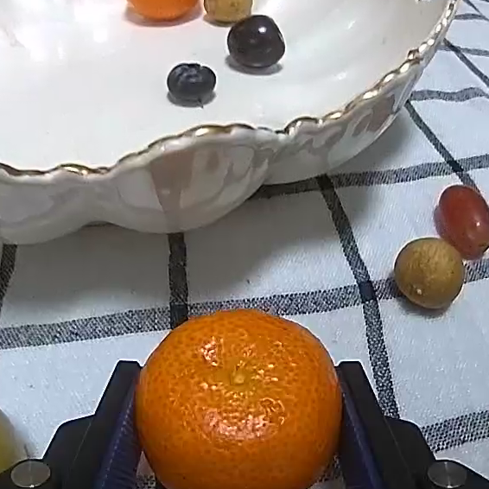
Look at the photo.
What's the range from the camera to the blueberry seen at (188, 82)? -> Looking through the camera, the blueberry seen at (188, 82) is about 8.7 inches away.
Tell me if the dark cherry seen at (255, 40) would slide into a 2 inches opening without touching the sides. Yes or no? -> yes
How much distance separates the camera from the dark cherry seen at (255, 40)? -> From where the picture was taken, the dark cherry seen at (255, 40) is about 9.3 inches away.
